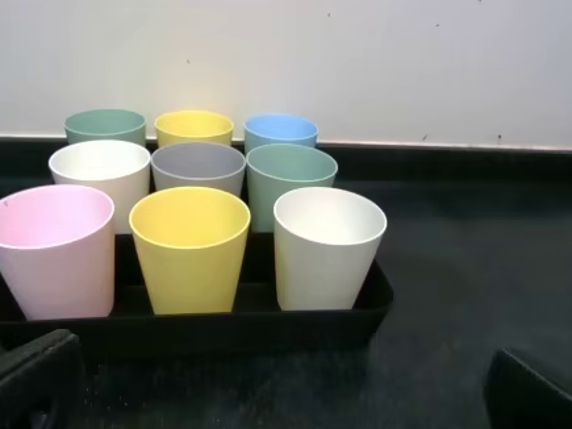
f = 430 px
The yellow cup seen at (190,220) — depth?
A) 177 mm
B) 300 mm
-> B
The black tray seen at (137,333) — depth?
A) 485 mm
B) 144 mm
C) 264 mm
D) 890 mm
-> C
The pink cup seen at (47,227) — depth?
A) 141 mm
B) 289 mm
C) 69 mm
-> B
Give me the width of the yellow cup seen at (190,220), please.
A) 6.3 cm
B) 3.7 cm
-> A
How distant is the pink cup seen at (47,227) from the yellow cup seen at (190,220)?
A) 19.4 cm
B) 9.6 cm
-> B
